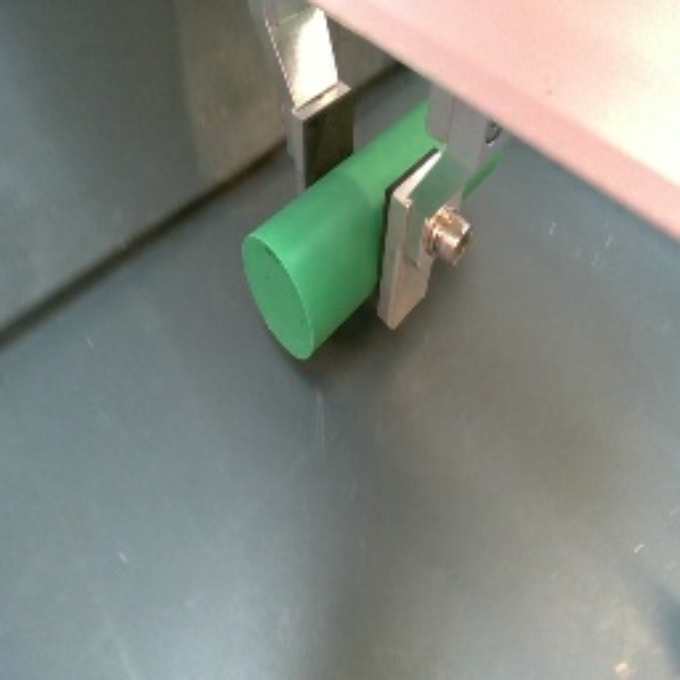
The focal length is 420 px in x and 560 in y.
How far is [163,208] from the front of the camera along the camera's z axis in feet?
0.56

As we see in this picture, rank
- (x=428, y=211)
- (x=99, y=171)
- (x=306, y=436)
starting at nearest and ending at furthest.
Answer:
(x=428, y=211), (x=306, y=436), (x=99, y=171)

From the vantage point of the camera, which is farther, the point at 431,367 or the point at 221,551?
the point at 431,367

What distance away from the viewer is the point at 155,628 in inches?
4.27

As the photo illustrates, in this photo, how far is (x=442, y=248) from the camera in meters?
0.11

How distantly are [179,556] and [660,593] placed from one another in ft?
0.44

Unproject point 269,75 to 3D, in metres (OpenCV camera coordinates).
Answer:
(-0.029, -0.093, 0.191)

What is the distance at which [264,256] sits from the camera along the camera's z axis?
0.12 meters

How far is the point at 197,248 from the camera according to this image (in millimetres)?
173

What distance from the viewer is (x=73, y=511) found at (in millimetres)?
122

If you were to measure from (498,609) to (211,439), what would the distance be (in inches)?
3.61

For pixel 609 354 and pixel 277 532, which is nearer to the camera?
pixel 277 532

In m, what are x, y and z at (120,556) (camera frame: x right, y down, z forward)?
(-0.060, 0.045, 0.117)

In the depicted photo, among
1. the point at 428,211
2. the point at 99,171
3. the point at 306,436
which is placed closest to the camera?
the point at 428,211

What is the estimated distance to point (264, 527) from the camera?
4.76 inches

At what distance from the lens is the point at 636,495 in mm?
127

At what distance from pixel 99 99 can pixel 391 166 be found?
0.11 metres

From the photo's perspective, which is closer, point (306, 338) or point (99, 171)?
point (306, 338)

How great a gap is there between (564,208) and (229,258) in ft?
0.49

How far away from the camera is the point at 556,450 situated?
5.25 inches

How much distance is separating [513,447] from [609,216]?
11.0 cm

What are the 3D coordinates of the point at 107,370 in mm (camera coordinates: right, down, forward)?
(-79, 7, 145)

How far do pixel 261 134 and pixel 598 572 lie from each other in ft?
0.58
